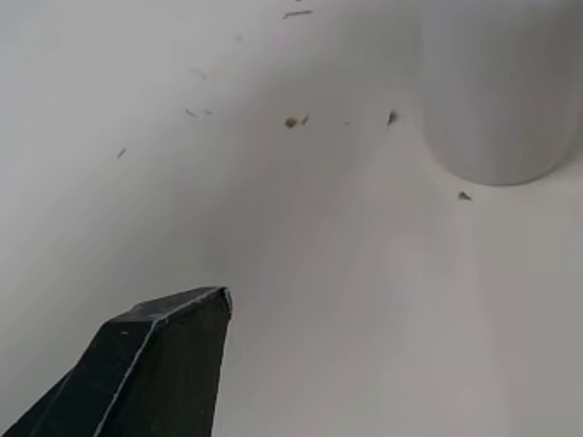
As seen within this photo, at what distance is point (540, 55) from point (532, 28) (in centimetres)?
1.5

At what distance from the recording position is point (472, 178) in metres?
0.323

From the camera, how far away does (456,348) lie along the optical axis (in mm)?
259

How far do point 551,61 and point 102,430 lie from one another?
0.899ft

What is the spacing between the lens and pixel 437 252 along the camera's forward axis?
0.960 feet

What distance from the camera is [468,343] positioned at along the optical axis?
260mm

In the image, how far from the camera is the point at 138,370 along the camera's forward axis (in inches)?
2.81

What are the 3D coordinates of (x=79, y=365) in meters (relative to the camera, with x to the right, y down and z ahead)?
(-0.022, 0.015, 0.073)

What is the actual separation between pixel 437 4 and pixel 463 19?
1.2cm

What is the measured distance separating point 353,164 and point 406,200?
0.035 metres

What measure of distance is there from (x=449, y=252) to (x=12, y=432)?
24.5 centimetres

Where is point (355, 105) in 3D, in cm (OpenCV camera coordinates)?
(3.4, -6.0, 36.2)

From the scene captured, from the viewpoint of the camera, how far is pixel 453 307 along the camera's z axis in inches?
10.73

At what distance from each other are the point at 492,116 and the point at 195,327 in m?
0.243

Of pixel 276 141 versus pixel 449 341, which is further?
pixel 276 141

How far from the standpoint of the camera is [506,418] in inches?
9.25

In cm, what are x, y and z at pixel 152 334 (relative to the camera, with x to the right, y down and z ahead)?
(-1.5, 1.3, 7.7)

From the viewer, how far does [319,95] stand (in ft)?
1.221

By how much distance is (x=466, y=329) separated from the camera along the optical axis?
264 millimetres
